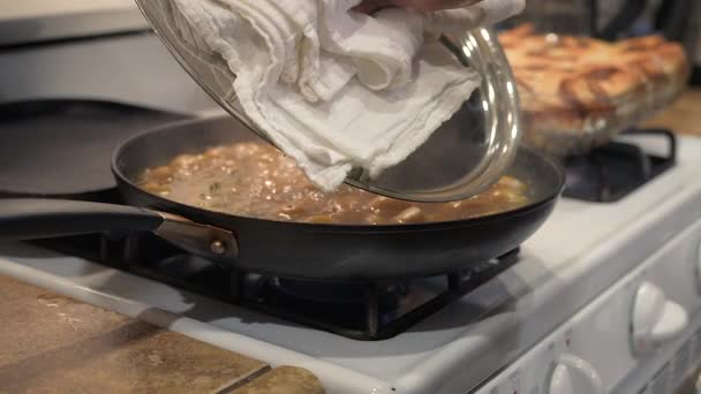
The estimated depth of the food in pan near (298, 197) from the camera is 88 cm.
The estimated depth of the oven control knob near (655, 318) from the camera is 95 cm.
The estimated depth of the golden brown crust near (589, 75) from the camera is 120 cm.
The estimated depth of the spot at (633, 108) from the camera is 120 cm.
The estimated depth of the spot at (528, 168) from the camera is 95 cm.
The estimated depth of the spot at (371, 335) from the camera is 79 cm.
